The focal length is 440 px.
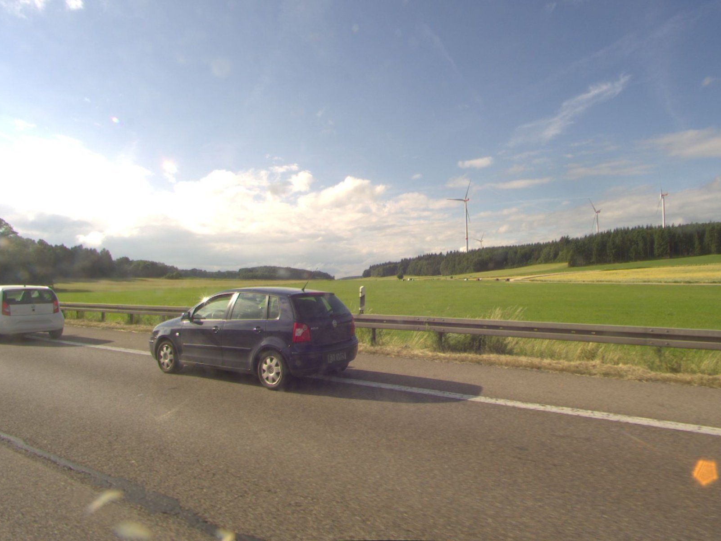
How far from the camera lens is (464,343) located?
9.34m

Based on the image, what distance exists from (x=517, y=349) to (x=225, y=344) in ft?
20.7

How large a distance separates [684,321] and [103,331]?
35862 mm

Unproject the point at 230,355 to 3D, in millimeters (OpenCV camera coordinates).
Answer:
(-1956, 1246, 6824)

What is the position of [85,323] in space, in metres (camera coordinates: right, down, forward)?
(-10.08, 1.86, 16.83)

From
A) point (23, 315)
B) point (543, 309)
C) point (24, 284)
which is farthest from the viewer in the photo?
point (543, 309)

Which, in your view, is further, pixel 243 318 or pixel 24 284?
pixel 24 284

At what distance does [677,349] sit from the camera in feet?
22.5

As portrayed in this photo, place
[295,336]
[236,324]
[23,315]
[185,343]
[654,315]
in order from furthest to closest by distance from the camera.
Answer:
[654,315]
[23,315]
[185,343]
[236,324]
[295,336]

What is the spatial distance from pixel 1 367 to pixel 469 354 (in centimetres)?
885

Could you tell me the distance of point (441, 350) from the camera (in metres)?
9.19

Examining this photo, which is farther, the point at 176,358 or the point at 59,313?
the point at 59,313

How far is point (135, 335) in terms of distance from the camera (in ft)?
44.3

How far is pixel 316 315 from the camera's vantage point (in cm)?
657

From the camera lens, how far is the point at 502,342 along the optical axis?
31.1ft

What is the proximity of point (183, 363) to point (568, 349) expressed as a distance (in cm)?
959

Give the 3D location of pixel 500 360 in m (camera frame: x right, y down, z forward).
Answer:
(2.61, 1.61, 8.05)

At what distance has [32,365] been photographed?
8605mm

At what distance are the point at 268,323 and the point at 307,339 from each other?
68 cm

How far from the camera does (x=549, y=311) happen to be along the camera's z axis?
1724 inches

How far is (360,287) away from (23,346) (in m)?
8.40

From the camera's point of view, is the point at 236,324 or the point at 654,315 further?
the point at 654,315

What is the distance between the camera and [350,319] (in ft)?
22.9
